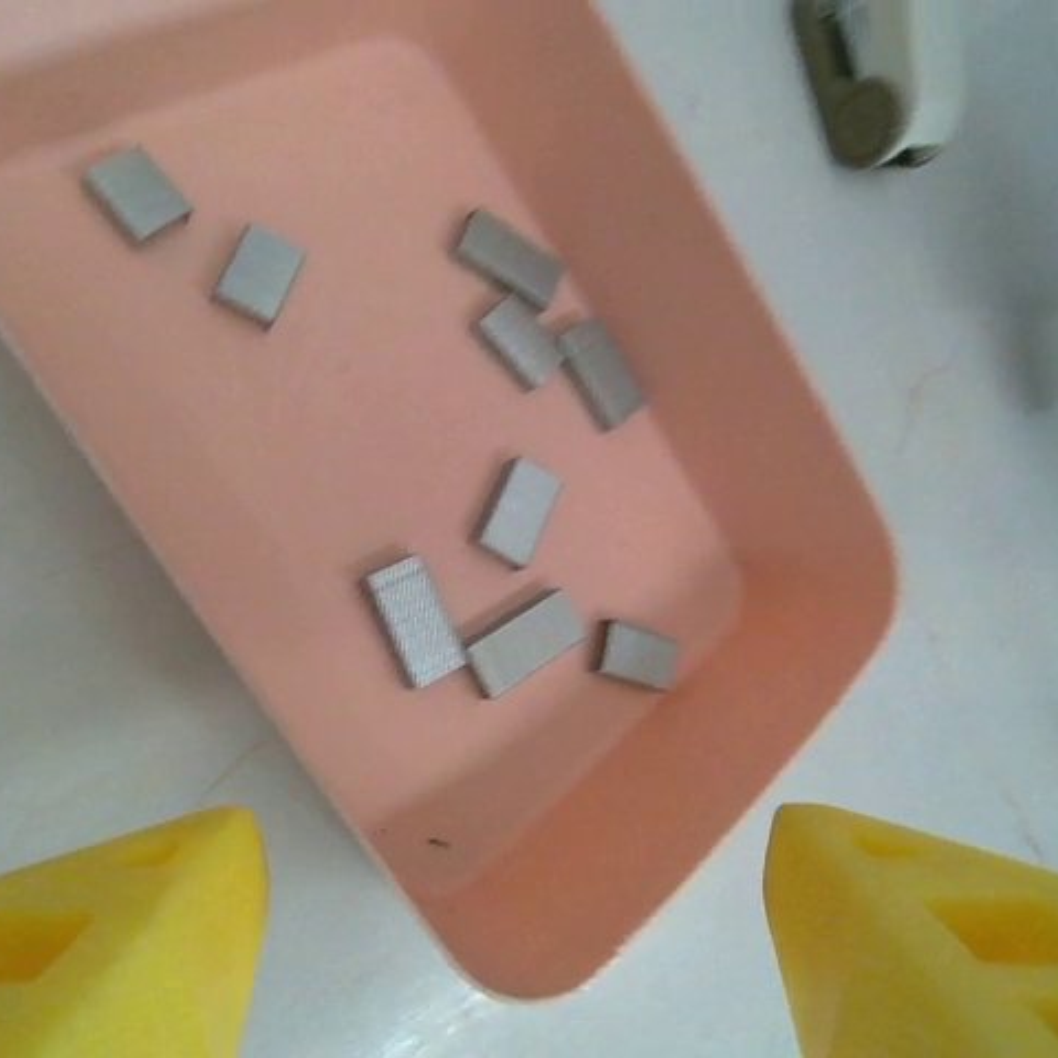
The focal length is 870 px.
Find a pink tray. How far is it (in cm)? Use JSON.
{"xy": [283, 461], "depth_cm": 17.4}
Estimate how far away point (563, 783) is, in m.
0.193
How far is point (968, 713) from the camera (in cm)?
26.1
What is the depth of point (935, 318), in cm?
28.3
